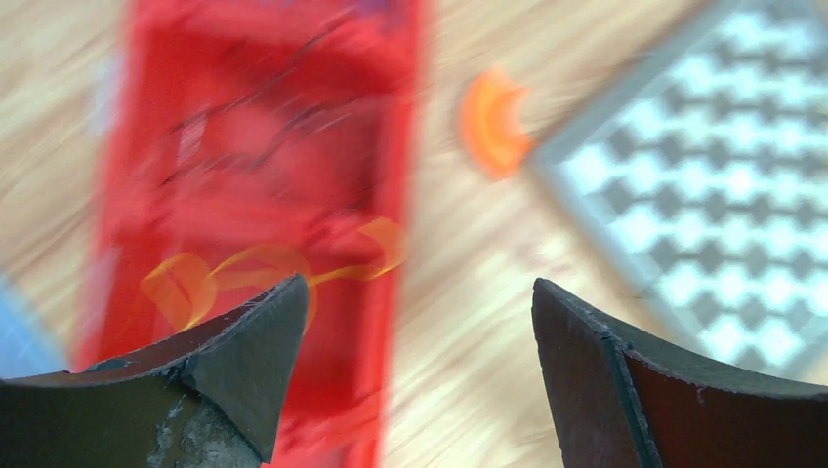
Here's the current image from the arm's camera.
What's the fingertip-to-target distance if the target is the chessboard seen at (685, 166), in mm? Leave out the unit. Answer: 297
